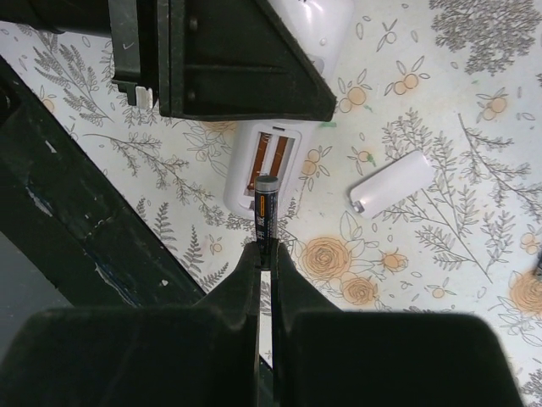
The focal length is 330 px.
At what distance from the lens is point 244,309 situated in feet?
0.251

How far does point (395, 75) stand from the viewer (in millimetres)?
224

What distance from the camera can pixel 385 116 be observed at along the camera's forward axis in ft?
0.765

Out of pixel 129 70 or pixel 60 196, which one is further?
pixel 60 196

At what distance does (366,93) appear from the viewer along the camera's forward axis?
0.230m

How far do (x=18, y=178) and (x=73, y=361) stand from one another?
1.066 ft

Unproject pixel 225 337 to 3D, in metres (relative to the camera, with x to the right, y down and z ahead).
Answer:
(-0.006, 0.016, 0.042)

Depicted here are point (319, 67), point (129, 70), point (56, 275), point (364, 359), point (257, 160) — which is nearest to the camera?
point (364, 359)

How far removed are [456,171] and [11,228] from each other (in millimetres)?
380

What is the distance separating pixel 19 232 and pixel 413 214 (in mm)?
344

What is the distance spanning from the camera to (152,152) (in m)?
0.261

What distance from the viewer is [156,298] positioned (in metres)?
0.310

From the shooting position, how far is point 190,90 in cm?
14.7

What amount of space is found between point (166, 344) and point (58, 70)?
289mm

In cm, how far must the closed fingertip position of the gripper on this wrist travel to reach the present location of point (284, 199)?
7.1

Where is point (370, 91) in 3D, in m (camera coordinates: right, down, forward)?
(0.068, -0.080, 0.229)

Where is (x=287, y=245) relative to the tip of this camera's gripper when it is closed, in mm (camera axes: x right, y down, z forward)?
(15, 12, 125)

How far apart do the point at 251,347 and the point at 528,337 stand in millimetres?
327

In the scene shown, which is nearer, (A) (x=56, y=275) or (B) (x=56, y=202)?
(B) (x=56, y=202)

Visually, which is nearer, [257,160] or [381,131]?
[257,160]

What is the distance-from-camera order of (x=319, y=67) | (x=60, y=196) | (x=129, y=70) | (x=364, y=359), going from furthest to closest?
(x=60, y=196)
(x=319, y=67)
(x=129, y=70)
(x=364, y=359)

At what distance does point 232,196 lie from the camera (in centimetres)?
21.2

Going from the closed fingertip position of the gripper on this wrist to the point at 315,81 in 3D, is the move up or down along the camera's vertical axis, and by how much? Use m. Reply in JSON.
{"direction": "up", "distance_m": 0.079}

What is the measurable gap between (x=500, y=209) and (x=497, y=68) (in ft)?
0.325

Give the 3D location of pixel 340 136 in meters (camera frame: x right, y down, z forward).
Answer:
(0.050, -0.051, 0.241)

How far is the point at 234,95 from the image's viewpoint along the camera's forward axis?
15.6 cm

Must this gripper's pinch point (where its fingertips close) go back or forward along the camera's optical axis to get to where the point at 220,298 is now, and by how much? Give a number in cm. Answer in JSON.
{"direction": "back", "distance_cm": 6.4}
